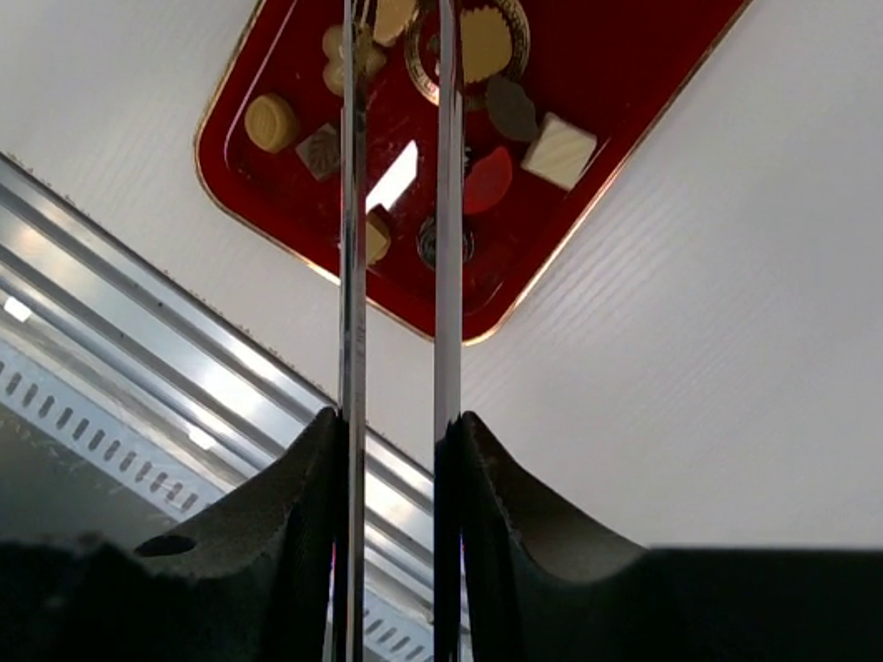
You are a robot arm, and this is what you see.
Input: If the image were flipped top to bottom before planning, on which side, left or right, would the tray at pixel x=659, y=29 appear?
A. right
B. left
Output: A
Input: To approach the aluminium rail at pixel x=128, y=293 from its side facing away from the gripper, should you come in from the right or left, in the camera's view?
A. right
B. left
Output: B
